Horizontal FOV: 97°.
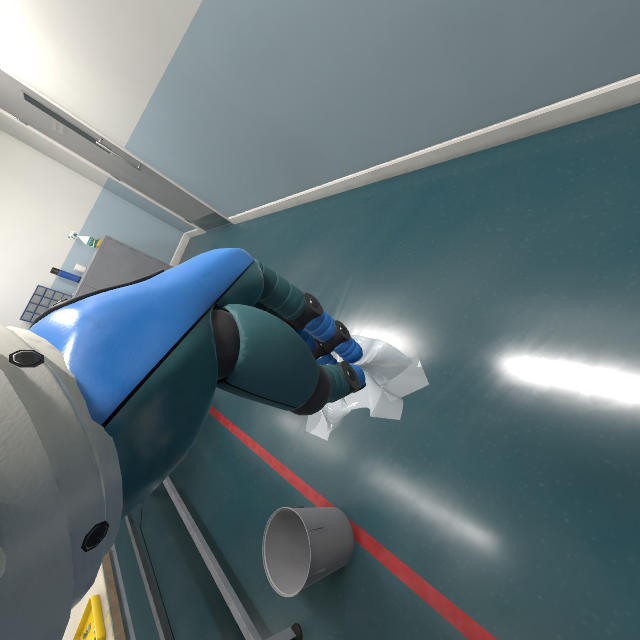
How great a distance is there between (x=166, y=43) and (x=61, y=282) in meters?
3.10

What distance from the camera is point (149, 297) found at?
6.9 centimetres

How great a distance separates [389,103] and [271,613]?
228.7cm

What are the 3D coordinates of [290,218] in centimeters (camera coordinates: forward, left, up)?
(231.7, 24.3, 83.5)

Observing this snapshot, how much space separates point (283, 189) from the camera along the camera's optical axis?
2.19 m

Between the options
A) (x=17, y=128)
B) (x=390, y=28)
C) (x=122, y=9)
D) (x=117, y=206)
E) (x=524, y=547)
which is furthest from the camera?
(x=117, y=206)

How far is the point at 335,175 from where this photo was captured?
6.024ft

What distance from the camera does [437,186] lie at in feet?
4.64

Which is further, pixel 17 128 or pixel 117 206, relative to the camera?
pixel 117 206

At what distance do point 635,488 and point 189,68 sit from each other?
2.33 m

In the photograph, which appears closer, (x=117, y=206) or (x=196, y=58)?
(x=196, y=58)

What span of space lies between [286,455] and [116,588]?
809 millimetres

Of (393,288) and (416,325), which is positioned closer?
(416,325)

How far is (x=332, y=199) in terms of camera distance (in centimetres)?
200.3

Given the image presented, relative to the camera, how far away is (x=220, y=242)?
3222mm

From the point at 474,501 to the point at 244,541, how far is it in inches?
46.49

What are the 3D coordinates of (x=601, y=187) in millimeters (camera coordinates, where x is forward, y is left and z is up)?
(948, -948, 446)

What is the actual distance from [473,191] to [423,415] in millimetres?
1008

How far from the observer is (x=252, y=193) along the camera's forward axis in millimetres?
2397

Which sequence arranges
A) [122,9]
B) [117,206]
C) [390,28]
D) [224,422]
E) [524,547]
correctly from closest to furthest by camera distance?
[524,547] < [390,28] < [122,9] < [224,422] < [117,206]

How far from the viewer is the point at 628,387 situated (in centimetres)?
75.0

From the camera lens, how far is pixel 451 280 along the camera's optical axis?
1190mm

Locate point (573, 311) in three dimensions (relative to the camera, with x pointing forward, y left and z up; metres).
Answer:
(0.883, -0.795, 0.027)
